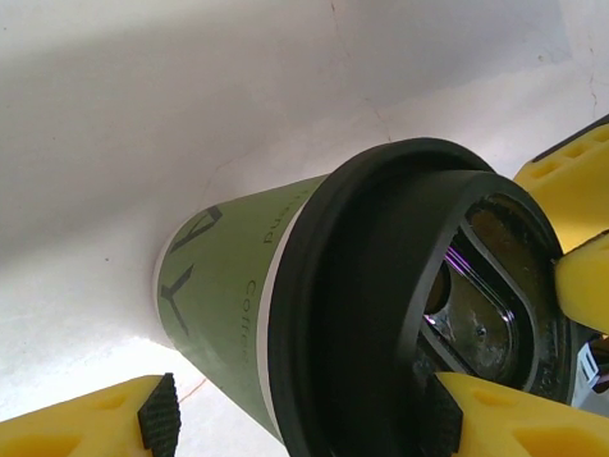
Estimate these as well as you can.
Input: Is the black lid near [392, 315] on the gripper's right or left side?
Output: right
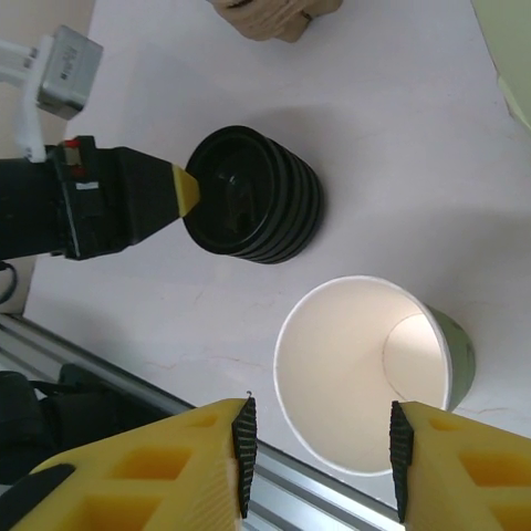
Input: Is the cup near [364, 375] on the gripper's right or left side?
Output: right
